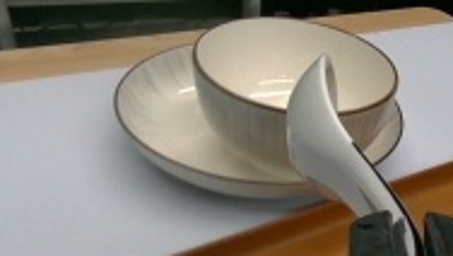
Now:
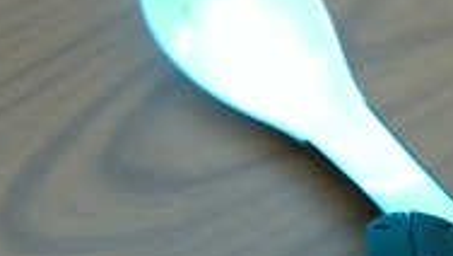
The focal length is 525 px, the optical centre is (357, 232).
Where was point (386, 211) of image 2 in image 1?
moved
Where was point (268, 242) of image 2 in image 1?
out of view
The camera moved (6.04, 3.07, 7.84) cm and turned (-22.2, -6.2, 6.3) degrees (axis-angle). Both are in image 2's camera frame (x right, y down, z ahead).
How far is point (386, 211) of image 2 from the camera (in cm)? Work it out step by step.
In image 1: it moved, so can't triangulate
Depth ≈ 10.5 cm
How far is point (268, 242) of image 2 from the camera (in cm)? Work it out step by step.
In image 1: out of view, so can't triangulate
Depth ≈ 12.3 cm
